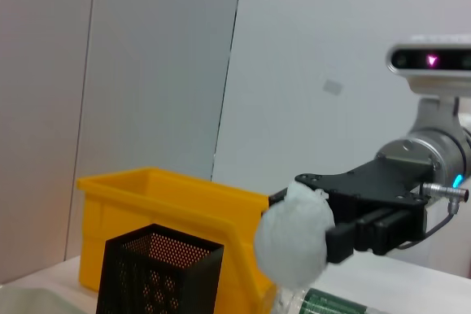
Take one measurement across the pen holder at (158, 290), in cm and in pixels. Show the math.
Actual size ≈ 9.6 cm
Opposite edges: (100, 280), (215, 297)
Apparent size = √((215 − 100)² + (297 − 280)²) = 116 px
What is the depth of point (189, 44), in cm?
79.5
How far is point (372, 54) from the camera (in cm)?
85.0
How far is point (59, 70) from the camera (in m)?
0.544
